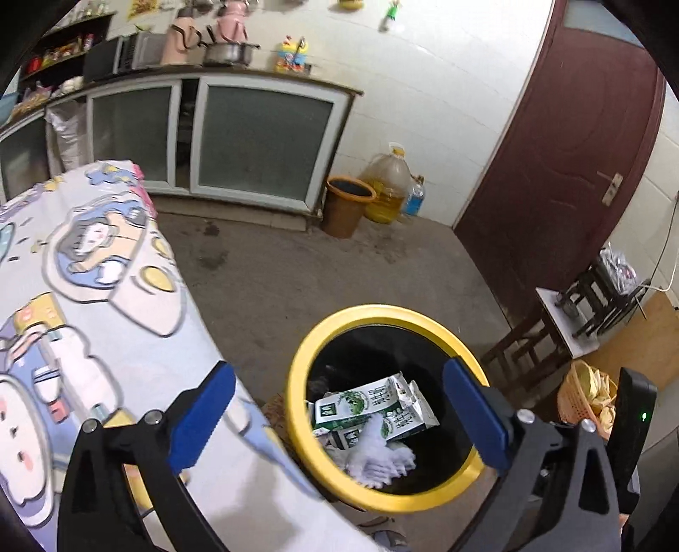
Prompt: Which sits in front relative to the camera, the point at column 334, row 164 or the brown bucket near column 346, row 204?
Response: The brown bucket near column 346, row 204.

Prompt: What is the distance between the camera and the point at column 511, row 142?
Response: 4 feet.

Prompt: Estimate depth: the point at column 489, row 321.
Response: 4 feet.

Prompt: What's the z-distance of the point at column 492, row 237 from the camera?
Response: 5 feet.

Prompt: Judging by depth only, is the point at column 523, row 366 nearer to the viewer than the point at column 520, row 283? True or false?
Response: True.

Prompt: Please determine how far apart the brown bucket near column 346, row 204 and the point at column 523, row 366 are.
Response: 4 feet.

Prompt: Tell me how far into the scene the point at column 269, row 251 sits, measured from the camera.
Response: 4 feet.

